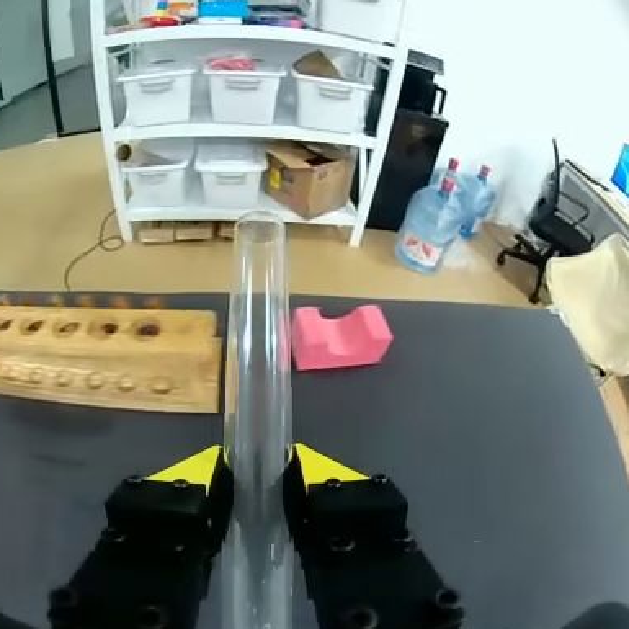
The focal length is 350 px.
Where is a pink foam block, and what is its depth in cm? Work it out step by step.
Position in the image: (358, 339)
Edge pixels: (341, 317), (344, 366)
Span in the image = √((344 - 341)² + (366 - 317)²) = 49 px
True span ≈ 4.5 cm
Distance = focal length × true span / span in the image = 350 × 4.5 / 49 = 32.1 cm
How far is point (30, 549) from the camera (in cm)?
17.2
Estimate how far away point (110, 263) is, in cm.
148.0
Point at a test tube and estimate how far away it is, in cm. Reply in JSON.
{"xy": [255, 554], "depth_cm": 9.1}
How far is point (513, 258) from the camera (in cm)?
183.7
